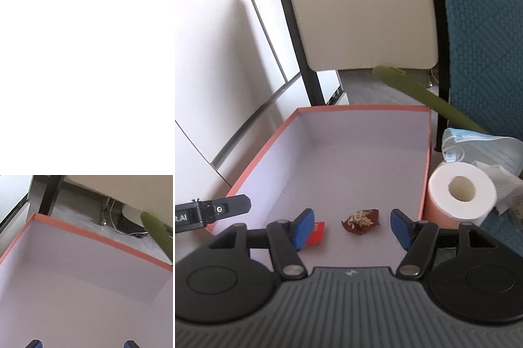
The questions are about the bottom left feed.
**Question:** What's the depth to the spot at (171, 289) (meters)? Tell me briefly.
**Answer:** The spot at (171, 289) appears at a camera distance of 0.435 m.

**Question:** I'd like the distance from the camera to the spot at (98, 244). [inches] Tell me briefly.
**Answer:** From the lens, the spot at (98, 244) is about 17.3 in away.

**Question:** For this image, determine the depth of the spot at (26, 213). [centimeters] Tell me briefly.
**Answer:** From where the picture was taken, the spot at (26, 213) is about 92.9 cm away.

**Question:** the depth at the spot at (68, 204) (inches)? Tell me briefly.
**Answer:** In this image, the depth of the spot at (68, 204) is roughly 69.5 in.

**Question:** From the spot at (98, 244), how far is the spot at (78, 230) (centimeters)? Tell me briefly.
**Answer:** Between the spot at (98, 244) and the spot at (78, 230), the distance is 4.5 cm.

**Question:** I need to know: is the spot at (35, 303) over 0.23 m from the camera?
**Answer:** Yes

